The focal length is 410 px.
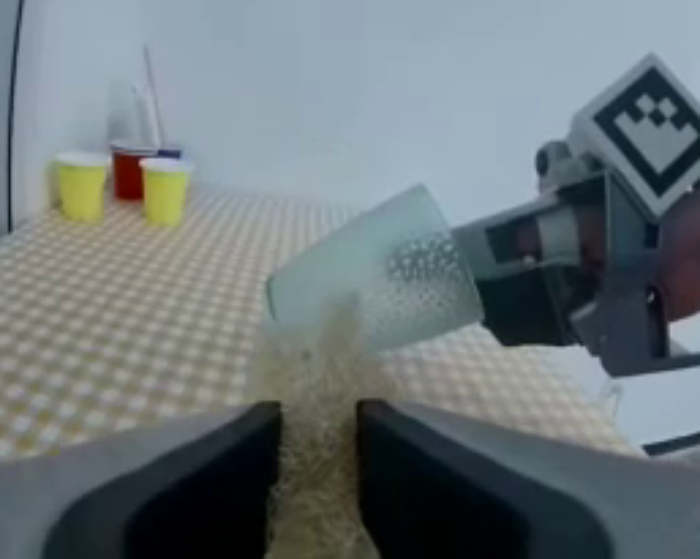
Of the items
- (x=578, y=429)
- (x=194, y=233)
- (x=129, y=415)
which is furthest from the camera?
(x=194, y=233)

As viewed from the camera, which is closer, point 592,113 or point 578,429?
point 592,113

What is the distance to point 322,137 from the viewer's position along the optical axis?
71.8 centimetres

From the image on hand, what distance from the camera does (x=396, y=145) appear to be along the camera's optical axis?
747 millimetres

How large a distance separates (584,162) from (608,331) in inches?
3.60

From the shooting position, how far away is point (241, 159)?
0.711 meters

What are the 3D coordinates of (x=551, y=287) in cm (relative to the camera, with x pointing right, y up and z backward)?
(11.7, -0.7, -23.0)

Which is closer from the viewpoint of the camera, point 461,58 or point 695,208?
point 695,208

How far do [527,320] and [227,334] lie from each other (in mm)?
236

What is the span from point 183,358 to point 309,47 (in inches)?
22.78

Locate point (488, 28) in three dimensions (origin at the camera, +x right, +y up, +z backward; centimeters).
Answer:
(27.3, 46.7, -67.0)

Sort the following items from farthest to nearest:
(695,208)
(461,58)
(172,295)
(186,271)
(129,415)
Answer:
(461,58)
(186,271)
(172,295)
(129,415)
(695,208)

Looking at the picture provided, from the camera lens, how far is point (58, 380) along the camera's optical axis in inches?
9.57

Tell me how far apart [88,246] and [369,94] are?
1.745 ft

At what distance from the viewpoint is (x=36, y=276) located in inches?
13.24

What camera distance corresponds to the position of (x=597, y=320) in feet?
0.676

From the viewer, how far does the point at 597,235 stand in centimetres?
19.4

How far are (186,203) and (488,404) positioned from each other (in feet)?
1.749

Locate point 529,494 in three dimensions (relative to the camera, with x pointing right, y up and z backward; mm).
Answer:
(29, -36, -63)

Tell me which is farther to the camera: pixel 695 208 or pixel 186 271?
pixel 186 271

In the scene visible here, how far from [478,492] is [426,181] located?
767 mm

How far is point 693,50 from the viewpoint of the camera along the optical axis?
747mm

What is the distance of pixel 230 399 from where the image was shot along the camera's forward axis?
0.278m
